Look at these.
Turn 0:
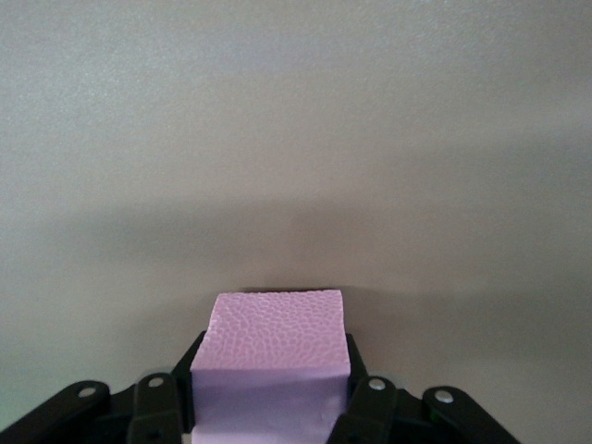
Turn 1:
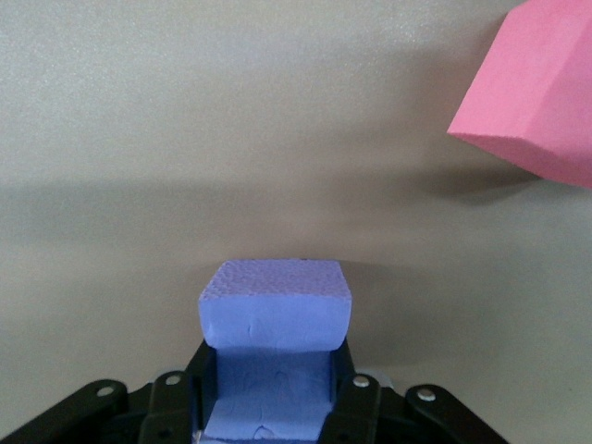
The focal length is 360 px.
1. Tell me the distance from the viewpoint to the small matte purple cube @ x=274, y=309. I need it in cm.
The camera is 13.4 cm from the small matte purple cube @ x=274, y=309.
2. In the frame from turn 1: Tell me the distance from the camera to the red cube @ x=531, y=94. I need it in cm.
The camera is 12.1 cm from the red cube @ x=531, y=94.
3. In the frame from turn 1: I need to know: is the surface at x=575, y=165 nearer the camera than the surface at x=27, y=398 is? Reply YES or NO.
YES
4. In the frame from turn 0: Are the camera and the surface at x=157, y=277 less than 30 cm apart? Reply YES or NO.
YES
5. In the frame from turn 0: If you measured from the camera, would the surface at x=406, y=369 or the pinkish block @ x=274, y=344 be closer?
The closer one is the pinkish block @ x=274, y=344.
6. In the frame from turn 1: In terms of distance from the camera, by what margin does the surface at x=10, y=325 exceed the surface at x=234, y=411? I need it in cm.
The surface at x=10, y=325 is farther by 5.2 cm.
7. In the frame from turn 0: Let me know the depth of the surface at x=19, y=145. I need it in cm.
That's 17.1 cm.
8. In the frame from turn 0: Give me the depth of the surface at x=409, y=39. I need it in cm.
Estimated at 14.0 cm.
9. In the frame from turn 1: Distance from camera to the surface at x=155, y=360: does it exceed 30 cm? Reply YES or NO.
NO
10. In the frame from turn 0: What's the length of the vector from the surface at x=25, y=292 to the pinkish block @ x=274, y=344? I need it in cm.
roughly 15.4 cm
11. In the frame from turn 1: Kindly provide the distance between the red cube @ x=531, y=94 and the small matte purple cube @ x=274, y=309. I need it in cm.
I'd say 11.7 cm.
